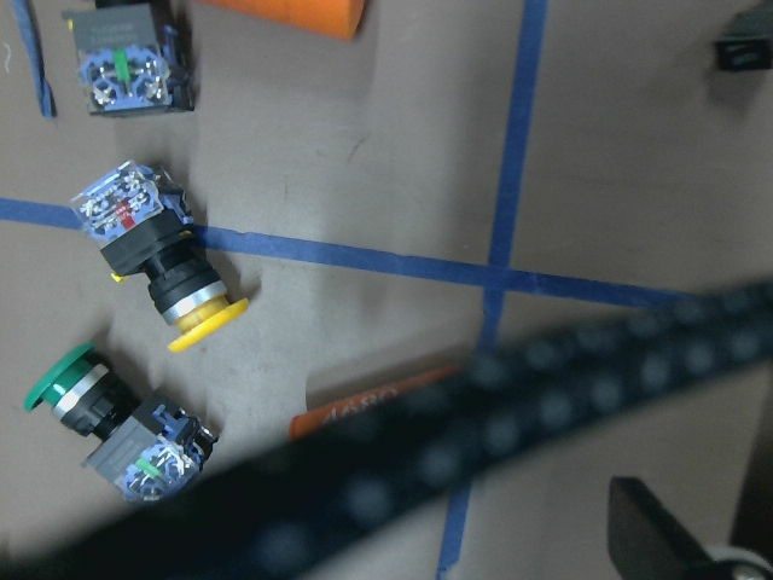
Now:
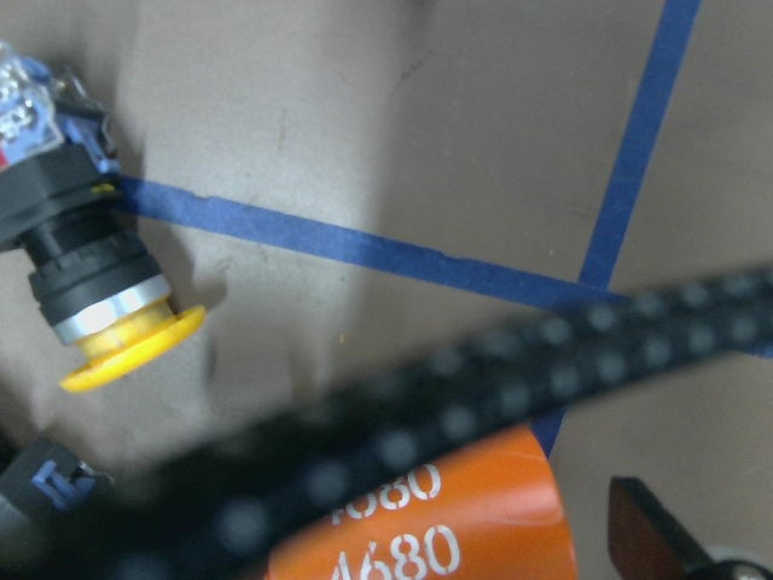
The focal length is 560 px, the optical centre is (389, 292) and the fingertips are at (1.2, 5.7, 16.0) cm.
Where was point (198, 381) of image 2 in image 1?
[249, 348]
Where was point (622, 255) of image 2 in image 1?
[514, 244]
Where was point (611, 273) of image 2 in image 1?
[510, 257]
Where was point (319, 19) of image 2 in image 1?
[301, 121]
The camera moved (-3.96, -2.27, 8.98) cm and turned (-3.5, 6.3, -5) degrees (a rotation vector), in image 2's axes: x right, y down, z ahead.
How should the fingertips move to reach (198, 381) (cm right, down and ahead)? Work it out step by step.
In image 1: (249, 348)
Lens distortion: small
With the camera's turn undone = (249, 348) rotated by (3.5, -6.3, 5) degrees = (179, 299)
Disparity in y = 299 - 381 = -82 px
Pixels from centre = 299 - 292 = 7 px
Depth = (focal length * move down - pixels from centre * move ahead) / disparity = (560 * (-2.27) - 7 * 8.98) / (-82) = (-1271.2 - 62.86) / (-82) = -1334.06 / (-82) = 16.3 cm
Right of the camera = (x - centre x) * depth / focal length = (198 - 389) * 16.3 / 560 = -5.6 cm
Down from the camera = (y - centre y) * depth / focal length = (381 - 292) * 16.3 / 560 = 2.6 cm
From the fingertips = (right, down, depth) - fingertips = (-5.6, 2.6, 16.3) - (1.2, 5.7, 16.0) = (-6.8, -3.1, 0.3) cm
Would the fingertips close on that exact spot? no
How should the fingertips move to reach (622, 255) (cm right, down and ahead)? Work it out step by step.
In image 1: (514, 244)
Lens distortion: small
With the camera's turn undone = (514, 244) rotated by (3.5, -6.3, 5) degrees = (456, 219)
Disparity in x = 456 - 622 = -166 px
Pixels from centre = 456 - 389 = 67 px
Depth = (focal length * move right - pixels from centre * move ahead) / disparity = (560 * (-3.96) - 67 * 8.98) / (-166) = (-2217.6 - 601.66) / (-166) = -2819.26 / (-166) = 17.0 cm
Right of the camera = (x - centre x) * depth / focal length = (622 - 389) * 17.0 / 560 = 7.1 cm
Down from the camera = (y - centre y) * depth / focal length = (255 - 292) * 17.0 / 560 = -1.1 cm
From the fingertips = (right, down, depth) - fingertips = (7.1, -1.1, 17.0) - (1.2, 5.7, 16.0) = (5.9, -6.8, 1.0) cm
Would the fingertips close on that exact spot? no
